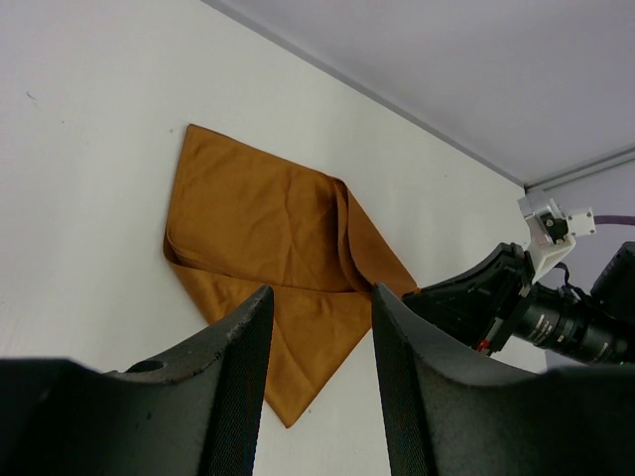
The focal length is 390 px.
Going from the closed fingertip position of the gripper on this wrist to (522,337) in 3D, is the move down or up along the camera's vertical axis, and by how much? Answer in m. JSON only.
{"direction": "down", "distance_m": 0.071}

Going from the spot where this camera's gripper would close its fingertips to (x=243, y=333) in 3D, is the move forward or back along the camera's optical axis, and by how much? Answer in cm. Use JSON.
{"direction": "back", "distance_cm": 5.5}

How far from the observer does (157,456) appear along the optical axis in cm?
5.4

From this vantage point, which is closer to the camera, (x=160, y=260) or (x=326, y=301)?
(x=160, y=260)

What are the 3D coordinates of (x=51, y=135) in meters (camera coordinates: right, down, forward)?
(-0.258, -0.100, 0.365)

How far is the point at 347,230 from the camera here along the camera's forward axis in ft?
1.807

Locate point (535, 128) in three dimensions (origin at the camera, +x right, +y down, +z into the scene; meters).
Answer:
(0.410, -0.216, 0.744)

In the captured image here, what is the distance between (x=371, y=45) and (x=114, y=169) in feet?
1.369

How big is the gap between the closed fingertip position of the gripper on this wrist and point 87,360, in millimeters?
291

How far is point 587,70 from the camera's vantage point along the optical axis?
60.5cm

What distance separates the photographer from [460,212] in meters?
0.731

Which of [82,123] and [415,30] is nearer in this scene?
[82,123]

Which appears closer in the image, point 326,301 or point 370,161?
point 326,301

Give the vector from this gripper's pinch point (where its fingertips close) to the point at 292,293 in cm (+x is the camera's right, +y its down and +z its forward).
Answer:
(-3.6, 4.5, 32.3)

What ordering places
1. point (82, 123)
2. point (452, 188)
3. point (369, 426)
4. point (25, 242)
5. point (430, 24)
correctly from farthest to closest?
point (452, 188) > point (430, 24) > point (369, 426) > point (82, 123) > point (25, 242)

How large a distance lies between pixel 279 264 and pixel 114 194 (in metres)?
0.193

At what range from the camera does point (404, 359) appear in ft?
0.285

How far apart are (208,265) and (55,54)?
0.261 metres

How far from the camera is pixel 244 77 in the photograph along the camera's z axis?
1.696 feet

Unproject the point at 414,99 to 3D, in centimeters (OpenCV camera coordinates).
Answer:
(16.4, -25.3, 69.6)

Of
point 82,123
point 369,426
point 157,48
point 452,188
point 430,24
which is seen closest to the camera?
point 82,123

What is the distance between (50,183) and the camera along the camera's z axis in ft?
1.164

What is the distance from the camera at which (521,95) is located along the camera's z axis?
66.7 cm

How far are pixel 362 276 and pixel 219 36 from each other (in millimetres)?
372

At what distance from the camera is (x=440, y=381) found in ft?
0.205

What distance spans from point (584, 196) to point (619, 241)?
4.87 inches

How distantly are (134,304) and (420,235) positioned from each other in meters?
0.444
